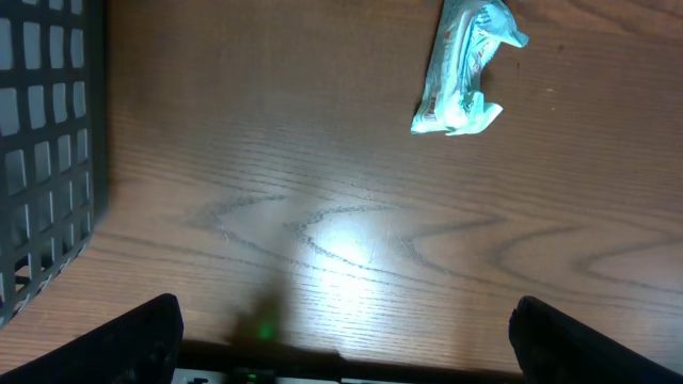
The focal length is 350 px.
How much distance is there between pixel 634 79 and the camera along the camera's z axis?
30.5cm

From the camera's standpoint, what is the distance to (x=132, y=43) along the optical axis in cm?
29.2

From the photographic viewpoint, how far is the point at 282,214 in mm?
346

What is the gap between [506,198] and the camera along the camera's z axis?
34.2 cm

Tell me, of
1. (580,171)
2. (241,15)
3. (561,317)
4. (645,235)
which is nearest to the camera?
(561,317)

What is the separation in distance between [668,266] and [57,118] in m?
0.578

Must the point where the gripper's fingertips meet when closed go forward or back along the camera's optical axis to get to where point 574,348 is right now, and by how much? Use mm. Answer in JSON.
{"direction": "back", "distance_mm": 25}

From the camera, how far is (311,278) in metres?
0.372

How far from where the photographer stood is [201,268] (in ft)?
1.202

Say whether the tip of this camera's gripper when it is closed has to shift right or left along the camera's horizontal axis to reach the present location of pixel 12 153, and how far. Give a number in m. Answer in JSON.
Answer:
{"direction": "left", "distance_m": 0.194}

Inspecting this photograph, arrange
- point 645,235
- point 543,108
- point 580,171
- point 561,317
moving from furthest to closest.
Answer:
point 645,235 → point 580,171 → point 543,108 → point 561,317

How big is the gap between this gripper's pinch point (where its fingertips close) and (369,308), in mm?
307

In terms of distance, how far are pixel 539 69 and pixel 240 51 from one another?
0.854 ft

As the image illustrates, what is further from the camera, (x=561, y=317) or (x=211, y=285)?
(x=211, y=285)

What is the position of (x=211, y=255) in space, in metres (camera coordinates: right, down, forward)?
(-0.139, 0.065, 0.361)

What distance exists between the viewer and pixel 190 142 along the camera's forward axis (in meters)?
0.321

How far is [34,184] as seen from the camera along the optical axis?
22.3cm

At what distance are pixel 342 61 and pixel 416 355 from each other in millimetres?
338

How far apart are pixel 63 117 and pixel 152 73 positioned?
3.33 inches

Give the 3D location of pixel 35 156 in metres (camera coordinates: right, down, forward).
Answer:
(-0.199, -0.024, 0.220)

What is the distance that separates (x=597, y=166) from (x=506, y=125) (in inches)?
4.06

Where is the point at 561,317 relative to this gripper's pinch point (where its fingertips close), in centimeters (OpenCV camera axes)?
(5.0, -0.5, -1.7)

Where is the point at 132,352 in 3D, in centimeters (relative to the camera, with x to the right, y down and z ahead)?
(-4.8, 3.6, 7.7)

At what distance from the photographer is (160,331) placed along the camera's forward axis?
8.8cm

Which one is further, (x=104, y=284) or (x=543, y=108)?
(x=104, y=284)

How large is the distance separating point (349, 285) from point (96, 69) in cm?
30.4
